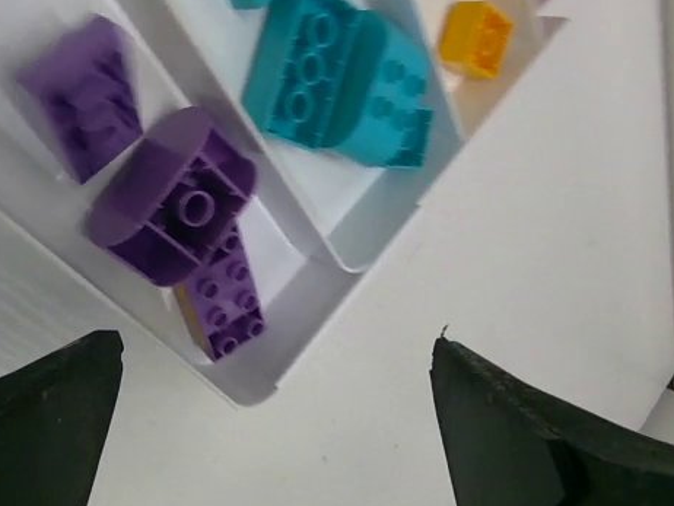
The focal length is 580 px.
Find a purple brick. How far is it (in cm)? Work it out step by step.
Pixel: (80, 80)
Edges: (50, 122), (128, 77)
Span in the image = √((128 - 50)² + (122 - 77)²) = 90 px
Actual span ≈ 3.0 cm
Depth = focal length · actual span / span in the image = 580 · 3.0 / 90 = 19.3 cm
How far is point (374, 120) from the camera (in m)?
0.25
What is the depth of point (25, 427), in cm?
9.9
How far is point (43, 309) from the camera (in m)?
0.23
